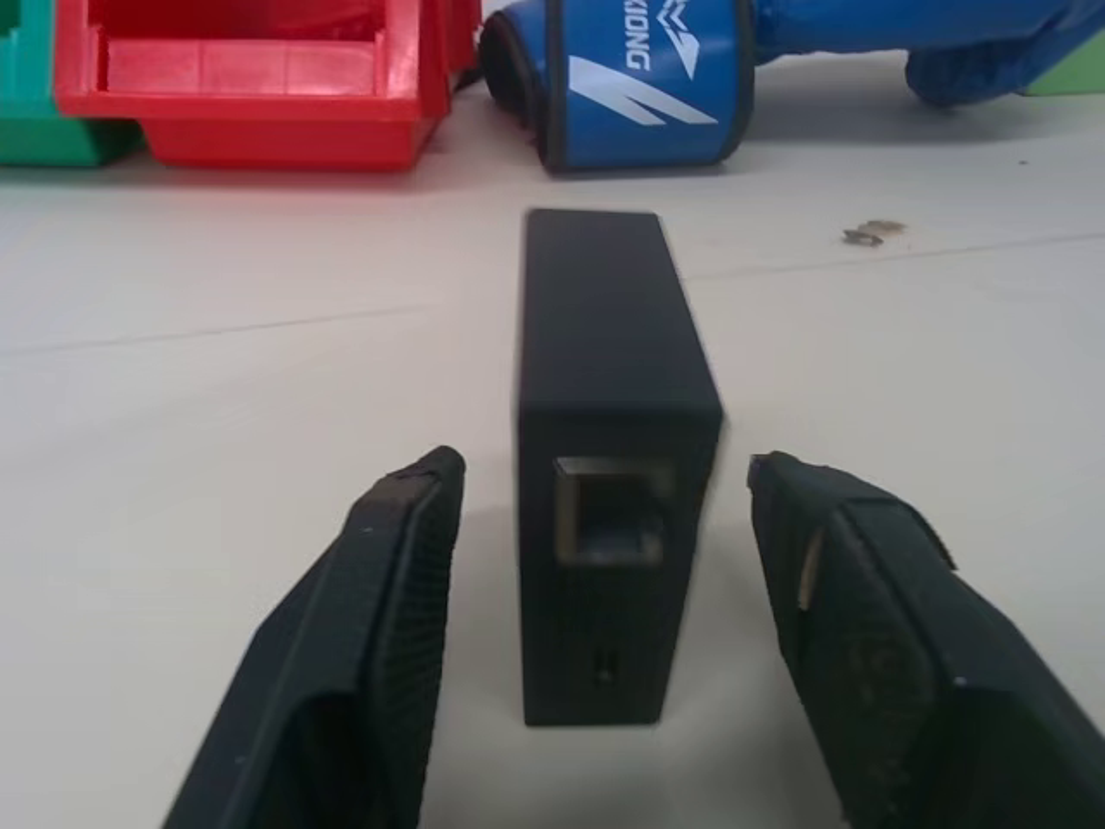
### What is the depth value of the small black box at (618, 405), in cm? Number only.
7.4

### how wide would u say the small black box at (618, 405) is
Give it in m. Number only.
0.022

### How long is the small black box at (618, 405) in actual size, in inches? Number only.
3.1

